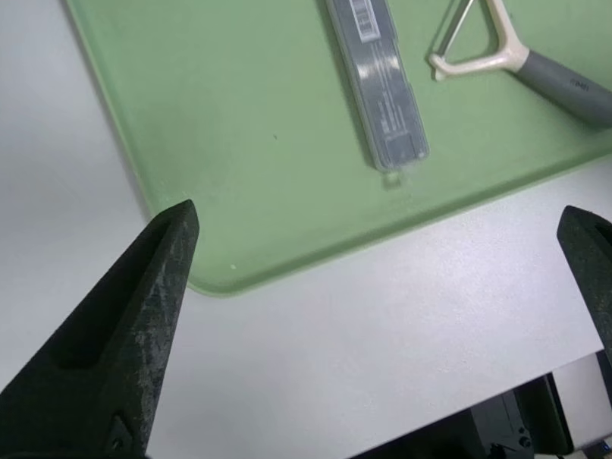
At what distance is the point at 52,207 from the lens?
0.308m

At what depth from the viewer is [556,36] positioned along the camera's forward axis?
333mm

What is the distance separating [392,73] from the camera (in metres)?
0.307

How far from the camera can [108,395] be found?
2.88 inches

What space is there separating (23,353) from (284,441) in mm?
177

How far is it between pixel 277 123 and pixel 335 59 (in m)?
0.056

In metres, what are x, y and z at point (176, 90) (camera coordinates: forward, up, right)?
(0.308, 0.086, -0.079)

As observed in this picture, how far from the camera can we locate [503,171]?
1.107 feet

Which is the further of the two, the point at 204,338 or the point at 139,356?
the point at 204,338

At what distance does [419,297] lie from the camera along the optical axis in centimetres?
34.0

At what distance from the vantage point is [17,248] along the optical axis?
1.010 feet

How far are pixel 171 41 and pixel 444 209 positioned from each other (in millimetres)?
207

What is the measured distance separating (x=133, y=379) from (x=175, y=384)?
0.260 m

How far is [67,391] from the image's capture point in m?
0.071

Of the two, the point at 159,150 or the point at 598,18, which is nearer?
the point at 159,150

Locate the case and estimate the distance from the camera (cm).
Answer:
[375, 74], 30.6 cm

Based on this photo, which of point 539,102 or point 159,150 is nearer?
point 159,150

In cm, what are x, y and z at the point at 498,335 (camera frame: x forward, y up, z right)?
(35.0, -7.8, 14.2)
